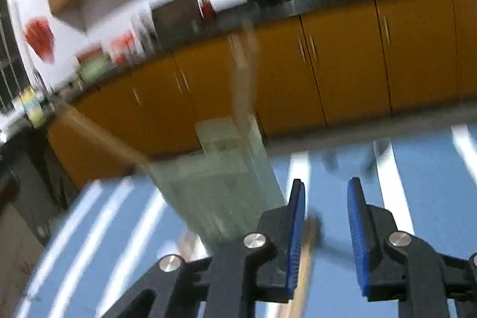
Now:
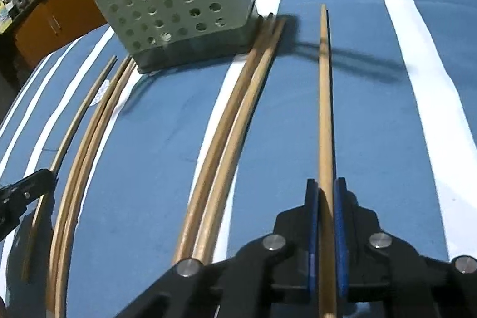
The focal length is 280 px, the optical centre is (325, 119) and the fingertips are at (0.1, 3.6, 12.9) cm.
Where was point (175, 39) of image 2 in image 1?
[231, 230]
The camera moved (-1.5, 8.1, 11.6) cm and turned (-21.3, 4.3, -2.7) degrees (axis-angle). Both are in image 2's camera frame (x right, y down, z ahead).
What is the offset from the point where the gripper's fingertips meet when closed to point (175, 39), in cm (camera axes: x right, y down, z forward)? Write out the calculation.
Match in image 1: (231, 230)
Lens distortion: too large to triangulate
Depth by eye ≈ 20.4 cm
Right of the camera ≈ -12.6 cm
Down from the camera ≈ -6.7 cm
From the fingertips = (right, down, depth) - fingertips = (-12.6, -6.7, 20.4) - (0.1, 3.6, 12.9) = (-12.7, -10.3, 7.5) cm
Between the fingers? no
